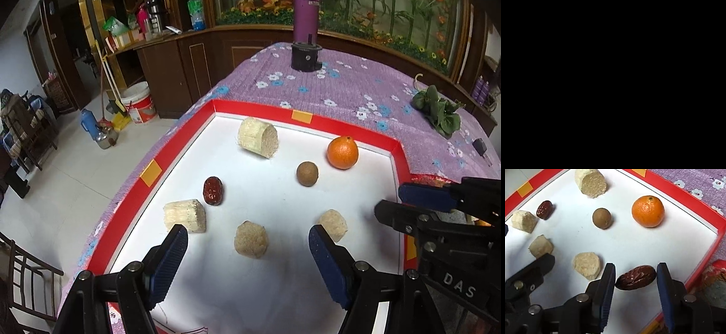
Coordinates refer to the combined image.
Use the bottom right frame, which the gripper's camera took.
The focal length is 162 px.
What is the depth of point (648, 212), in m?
0.16
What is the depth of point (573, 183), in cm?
23.0
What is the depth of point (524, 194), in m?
0.21
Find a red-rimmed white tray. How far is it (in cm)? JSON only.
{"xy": [718, 223], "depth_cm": 16.2}
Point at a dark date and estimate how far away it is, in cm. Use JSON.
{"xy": [635, 281], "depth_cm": 11.1}
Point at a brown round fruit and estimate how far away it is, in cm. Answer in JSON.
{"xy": [602, 218], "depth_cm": 16.8}
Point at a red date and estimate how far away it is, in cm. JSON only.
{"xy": [544, 209], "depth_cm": 18.8}
